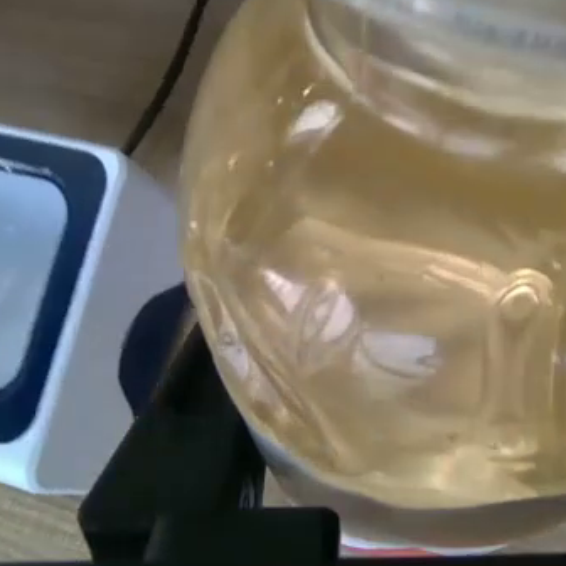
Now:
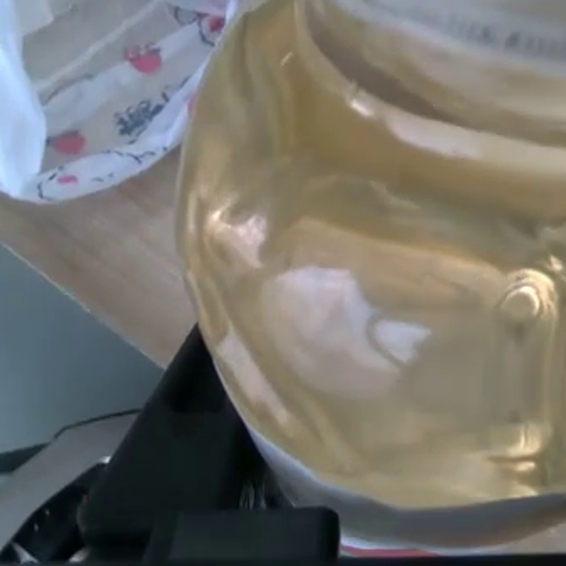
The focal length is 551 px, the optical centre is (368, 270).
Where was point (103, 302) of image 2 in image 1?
out of view
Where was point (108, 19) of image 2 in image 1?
out of view
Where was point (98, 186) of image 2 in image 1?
out of view
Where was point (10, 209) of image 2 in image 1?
out of view
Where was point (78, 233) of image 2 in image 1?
out of view
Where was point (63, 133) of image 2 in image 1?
out of view
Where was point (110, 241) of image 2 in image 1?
out of view
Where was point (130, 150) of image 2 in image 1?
out of view
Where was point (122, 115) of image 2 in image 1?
out of view
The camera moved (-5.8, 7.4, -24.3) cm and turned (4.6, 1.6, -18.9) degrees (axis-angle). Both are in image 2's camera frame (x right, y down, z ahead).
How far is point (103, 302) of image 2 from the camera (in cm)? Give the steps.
Match in image 1: out of view, so can't triangulate
Estimated depth ≈ 41.5 cm
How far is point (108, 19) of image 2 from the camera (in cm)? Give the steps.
Match in image 1: out of view, so can't triangulate
Estimated depth ≈ 52.4 cm
